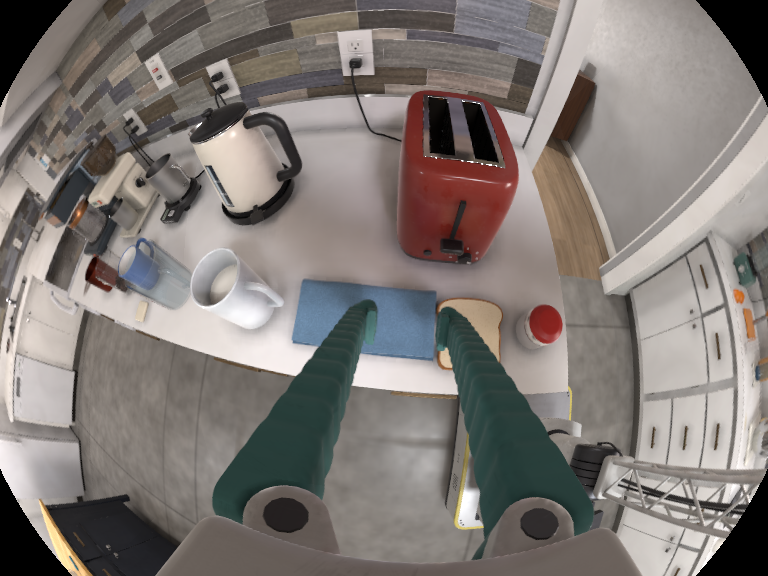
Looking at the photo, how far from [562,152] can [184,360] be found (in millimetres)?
3662

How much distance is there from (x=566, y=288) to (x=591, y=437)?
97.4 centimetres

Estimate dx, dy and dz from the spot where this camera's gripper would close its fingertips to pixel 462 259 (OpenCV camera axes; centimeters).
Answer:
(9.5, -8.7, 8.4)

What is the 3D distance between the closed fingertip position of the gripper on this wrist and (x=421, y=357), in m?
0.096

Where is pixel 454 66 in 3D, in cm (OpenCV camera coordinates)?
(15.8, -49.7, 40.7)

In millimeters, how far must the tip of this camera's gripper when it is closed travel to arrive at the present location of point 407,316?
90

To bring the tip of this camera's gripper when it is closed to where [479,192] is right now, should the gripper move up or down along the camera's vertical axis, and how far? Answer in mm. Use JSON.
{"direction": "up", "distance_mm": 154}

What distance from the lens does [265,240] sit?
0.464 m

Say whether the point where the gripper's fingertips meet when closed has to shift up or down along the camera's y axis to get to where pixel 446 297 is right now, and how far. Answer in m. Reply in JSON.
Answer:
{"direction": "up", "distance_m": 0.027}

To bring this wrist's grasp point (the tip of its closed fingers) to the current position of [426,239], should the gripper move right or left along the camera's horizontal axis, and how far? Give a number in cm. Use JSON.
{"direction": "right", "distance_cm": 3.5}

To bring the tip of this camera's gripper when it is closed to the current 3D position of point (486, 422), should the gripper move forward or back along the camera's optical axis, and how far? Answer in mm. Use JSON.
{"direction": "back", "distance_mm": 211}

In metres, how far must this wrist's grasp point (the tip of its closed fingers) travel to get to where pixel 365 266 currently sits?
0.166

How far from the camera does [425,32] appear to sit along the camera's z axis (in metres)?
0.338

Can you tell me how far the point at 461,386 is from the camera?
153mm

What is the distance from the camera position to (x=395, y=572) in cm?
2.0

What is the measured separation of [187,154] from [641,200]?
2503 mm

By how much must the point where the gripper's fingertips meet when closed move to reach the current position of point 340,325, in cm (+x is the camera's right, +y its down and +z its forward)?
(-6.2, -1.2, -9.5)

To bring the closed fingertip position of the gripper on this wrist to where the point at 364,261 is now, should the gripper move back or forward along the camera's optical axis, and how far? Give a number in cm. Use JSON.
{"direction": "forward", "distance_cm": 13.8}

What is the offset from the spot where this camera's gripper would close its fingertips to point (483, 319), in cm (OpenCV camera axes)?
(12.8, 0.7, 7.8)

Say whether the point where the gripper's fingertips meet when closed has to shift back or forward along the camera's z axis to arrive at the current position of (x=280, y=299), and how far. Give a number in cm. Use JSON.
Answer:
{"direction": "forward", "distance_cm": 5.4}
